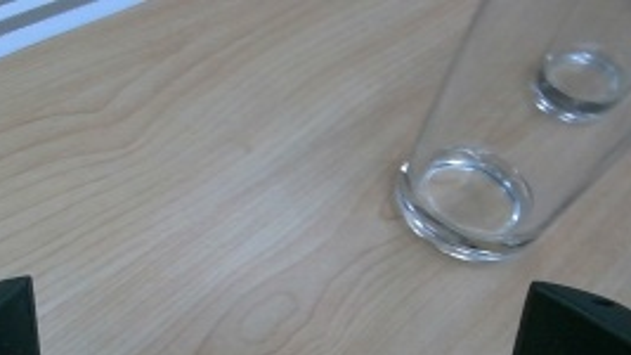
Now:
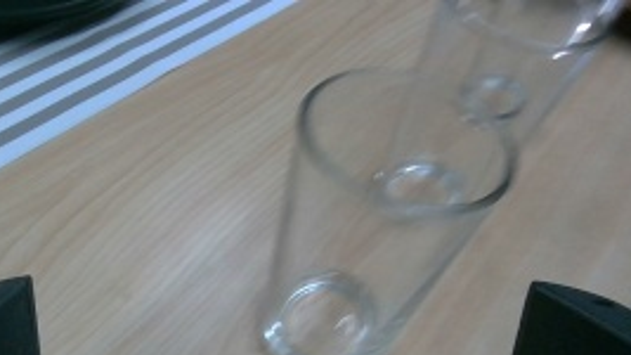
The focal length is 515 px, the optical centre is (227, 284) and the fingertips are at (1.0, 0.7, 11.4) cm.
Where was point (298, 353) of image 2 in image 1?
[437, 227]
